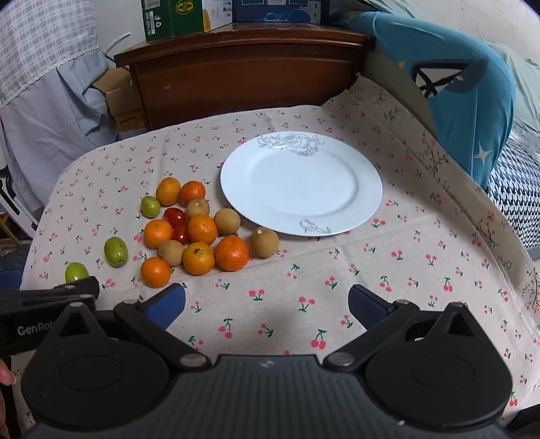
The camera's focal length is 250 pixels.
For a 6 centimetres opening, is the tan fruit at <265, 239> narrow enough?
Yes
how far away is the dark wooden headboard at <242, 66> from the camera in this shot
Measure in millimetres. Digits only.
402
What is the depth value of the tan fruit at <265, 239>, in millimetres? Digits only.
236
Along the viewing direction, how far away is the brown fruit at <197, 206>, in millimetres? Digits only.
266
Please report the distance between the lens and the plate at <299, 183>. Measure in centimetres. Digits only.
31.6
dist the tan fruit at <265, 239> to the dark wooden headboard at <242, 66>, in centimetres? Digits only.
35.8
